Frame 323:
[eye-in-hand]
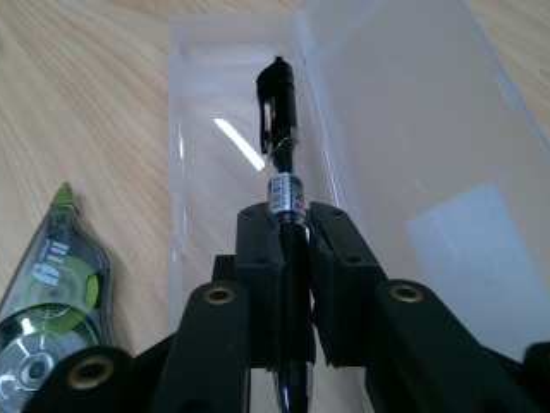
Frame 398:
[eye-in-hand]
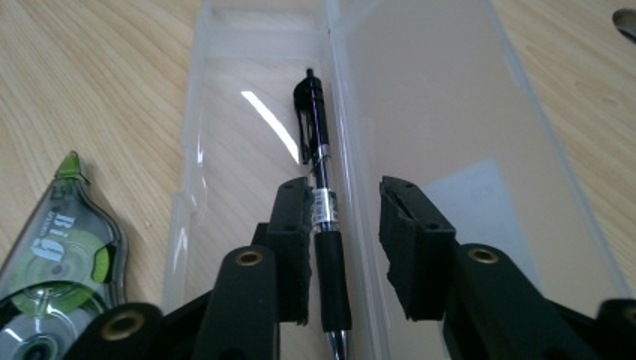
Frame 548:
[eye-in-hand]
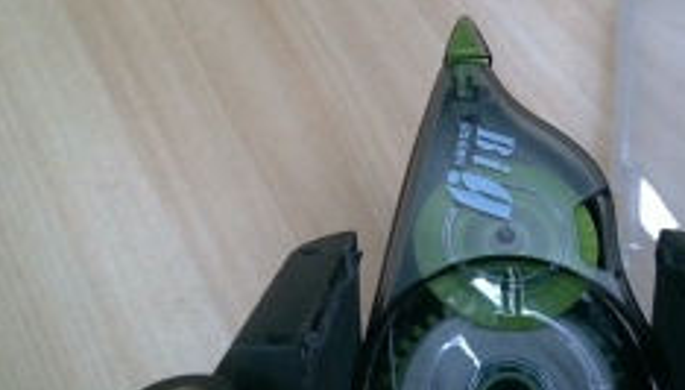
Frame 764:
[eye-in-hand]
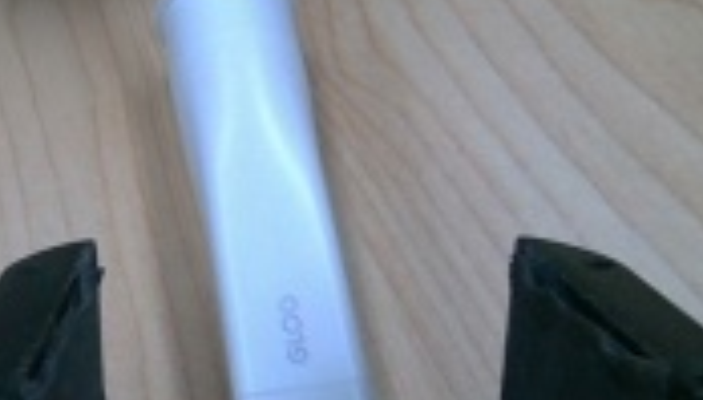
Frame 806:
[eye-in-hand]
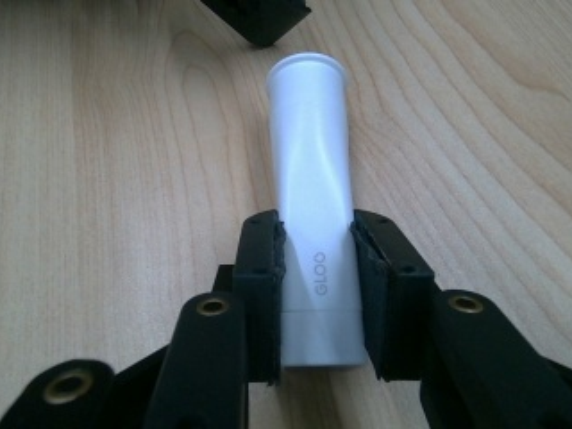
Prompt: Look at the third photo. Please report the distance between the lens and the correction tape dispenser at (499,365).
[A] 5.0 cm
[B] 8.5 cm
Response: [B] 8.5 cm

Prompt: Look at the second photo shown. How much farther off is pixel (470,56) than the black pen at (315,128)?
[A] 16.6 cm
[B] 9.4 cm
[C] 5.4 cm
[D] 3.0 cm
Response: [C] 5.4 cm

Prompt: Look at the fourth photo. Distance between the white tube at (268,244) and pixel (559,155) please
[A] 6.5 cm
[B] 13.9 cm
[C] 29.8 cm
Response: [A] 6.5 cm

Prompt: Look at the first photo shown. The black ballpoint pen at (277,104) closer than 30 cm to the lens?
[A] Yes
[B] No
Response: [A] Yes

